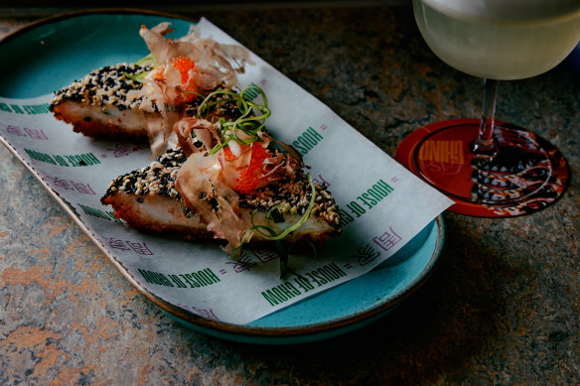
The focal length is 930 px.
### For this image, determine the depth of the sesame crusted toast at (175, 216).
Its depth is about 46.5 centimeters.

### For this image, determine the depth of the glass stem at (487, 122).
Its depth is about 50.1 centimeters.

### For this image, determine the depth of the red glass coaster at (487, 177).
Its depth is about 49.4 centimeters.

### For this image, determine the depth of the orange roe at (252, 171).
Its depth is about 46.1 centimeters.

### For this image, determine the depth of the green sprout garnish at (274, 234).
Its depth is about 44.9 centimeters.

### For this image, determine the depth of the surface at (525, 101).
Its depth is about 55.8 centimeters.

